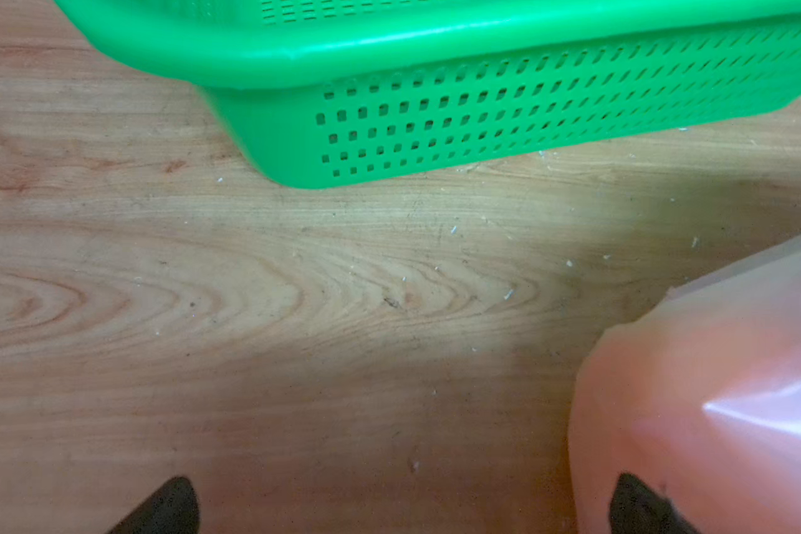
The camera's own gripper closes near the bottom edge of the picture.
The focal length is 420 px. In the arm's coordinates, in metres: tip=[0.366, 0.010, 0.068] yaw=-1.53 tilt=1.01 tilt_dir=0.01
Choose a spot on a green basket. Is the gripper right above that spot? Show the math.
Green basket: pixel (351, 42)
Where the gripper would land: (389, 510)
Offset right in the picture ≈ -0.013 m
Offset up in the picture ≈ 0.089 m
Picture right, in the arm's axes = (cos(yaw), sin(yaw)) = (cos(-1.53), sin(-1.53)) = (0.041, -0.999)
Picture up, in the arm's axes = (-sin(yaw), cos(yaw)) = (0.999, 0.041)
Move = offset right * picture right + offset up * picture up = -0.013 * (0.041, -0.999) + 0.089 * (0.999, 0.041) = (0.088, 0.017) m
Target = tip + move = (0.366, 0.010) + (0.088, 0.017) = (0.454, 0.027) m
Length of the move = sqrt(0.088^2 + 0.017^2) = 0.090 m
Lined up (within 0.02 m)? 0.090 >= 0.02, so no
